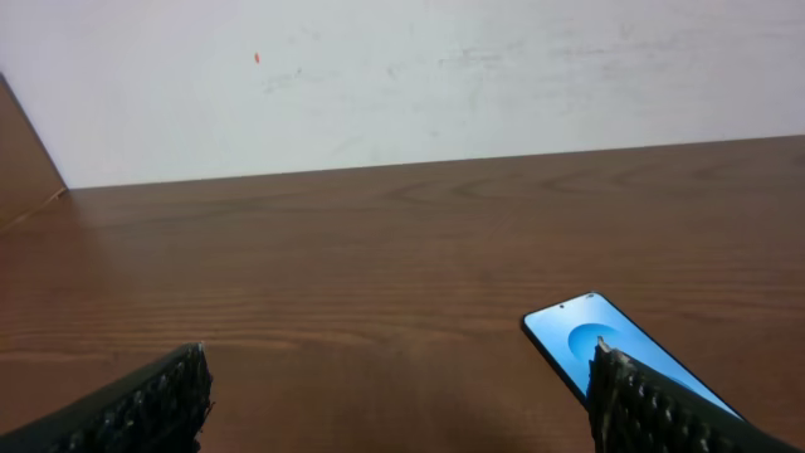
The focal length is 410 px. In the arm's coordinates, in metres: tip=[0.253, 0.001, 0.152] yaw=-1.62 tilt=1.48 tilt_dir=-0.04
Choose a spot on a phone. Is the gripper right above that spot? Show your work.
Phone: pixel (562, 327)
Where the gripper would land: below the picture
Error right in the picture ≈ 0.103 m
Error up in the picture ≈ 0.156 m
Picture right, in the arm's axes = (cos(yaw), sin(yaw)) = (cos(-1.62), sin(-1.62)) = (-0.049, -0.999)
Picture up, in the arm's axes = (-sin(yaw), cos(yaw)) = (0.999, -0.049)
Move = error right × picture right + error up × picture up = 0.103 × (-0.049, -0.999) + 0.156 × (0.999, -0.049) = (0.151, -0.111) m
New position = tip + move = (0.253, 0.001) + (0.151, -0.111) = (0.404, -0.110) m
Distance to move = √(0.151² + (-0.111)²) = 0.187 m
Lined up (within 0.02 m)? 0.187 ≥ 0.02, so no
